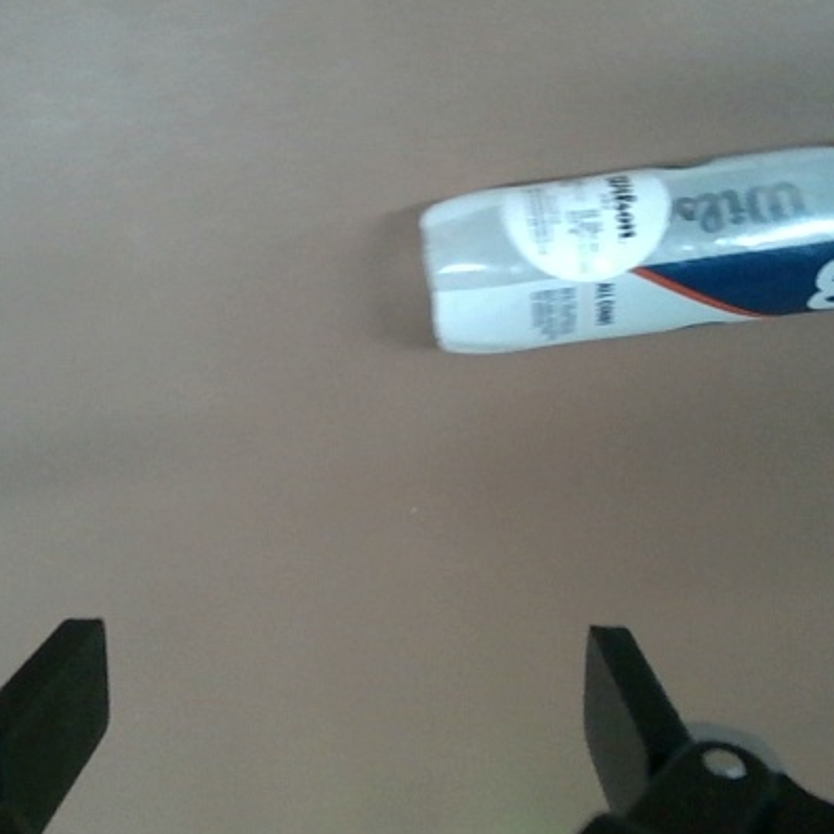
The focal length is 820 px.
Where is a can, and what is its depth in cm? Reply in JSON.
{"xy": [816, 227], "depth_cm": 33.3}
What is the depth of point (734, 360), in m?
0.43
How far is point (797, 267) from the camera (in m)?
0.34
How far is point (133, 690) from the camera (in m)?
0.51
